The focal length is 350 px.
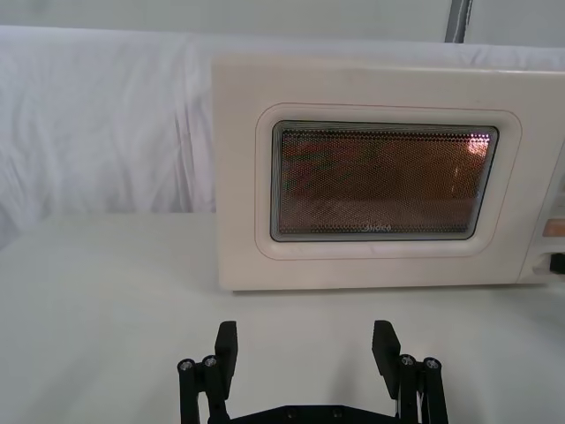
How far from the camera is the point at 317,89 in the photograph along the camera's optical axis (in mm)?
309

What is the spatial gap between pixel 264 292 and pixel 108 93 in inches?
18.76

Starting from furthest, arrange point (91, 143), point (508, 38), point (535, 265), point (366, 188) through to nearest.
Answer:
point (508, 38) > point (91, 143) > point (535, 265) > point (366, 188)

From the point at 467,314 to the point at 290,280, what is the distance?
0.644 ft

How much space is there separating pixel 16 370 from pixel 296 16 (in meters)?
0.829

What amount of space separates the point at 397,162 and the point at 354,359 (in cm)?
19.5

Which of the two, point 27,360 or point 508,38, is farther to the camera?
point 508,38

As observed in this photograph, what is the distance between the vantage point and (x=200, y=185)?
27.54 inches

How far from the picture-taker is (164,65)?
0.614 m

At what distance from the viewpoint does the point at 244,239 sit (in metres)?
0.362

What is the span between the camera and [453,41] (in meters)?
0.859

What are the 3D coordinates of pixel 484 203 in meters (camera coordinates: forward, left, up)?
(0.375, -0.215, 0.010)

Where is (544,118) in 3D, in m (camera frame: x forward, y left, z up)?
(0.341, -0.255, 0.093)

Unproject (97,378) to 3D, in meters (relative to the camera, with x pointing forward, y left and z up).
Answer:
(0.300, 0.162, -0.144)

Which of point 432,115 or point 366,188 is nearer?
point 432,115

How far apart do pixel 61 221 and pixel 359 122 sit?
0.533m

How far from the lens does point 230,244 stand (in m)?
0.363

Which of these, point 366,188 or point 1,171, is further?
point 1,171

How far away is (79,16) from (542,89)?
0.876m

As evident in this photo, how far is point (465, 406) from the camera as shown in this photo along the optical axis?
0.277m

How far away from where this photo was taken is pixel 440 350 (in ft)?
1.085

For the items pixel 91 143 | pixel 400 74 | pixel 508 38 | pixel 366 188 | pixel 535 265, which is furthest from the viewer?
pixel 508 38

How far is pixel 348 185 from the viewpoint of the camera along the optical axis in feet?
1.169
